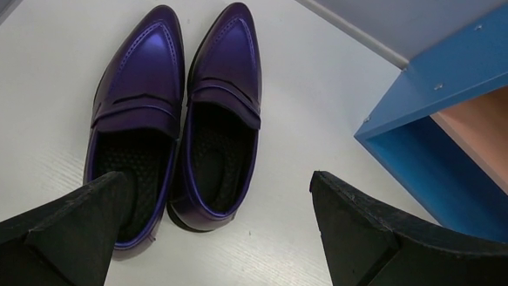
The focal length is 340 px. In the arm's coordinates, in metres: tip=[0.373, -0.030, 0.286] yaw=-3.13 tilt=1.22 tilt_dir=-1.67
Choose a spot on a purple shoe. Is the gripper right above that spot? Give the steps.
Purple shoe: at (220, 136)
Spot straight below the gripper: (164, 217)
Error right in the picture: about 0.067 m
Error up in the picture: about 0.102 m
Picture right, in the arm's axes = (cos(yaw), sin(yaw)) = (cos(-3.13), sin(-3.13)) = (-1.000, -0.012)
Picture up, in the arm's axes = (-sin(yaw), cos(yaw)) = (0.012, -1.000)
Move = error right * picture right + error up * picture up = 0.067 * (-1.000, -0.012) + 0.102 * (0.012, -1.000) = (-0.066, -0.103) m
Goal = tip + move = (0.373, -0.030) + (-0.066, -0.103) = (0.307, -0.133) m
Distance to move = sqrt((-0.066)^2 + (-0.103)^2) = 0.122 m
Lined up (within 0.02 m)? 0.122 >= 0.02, so no
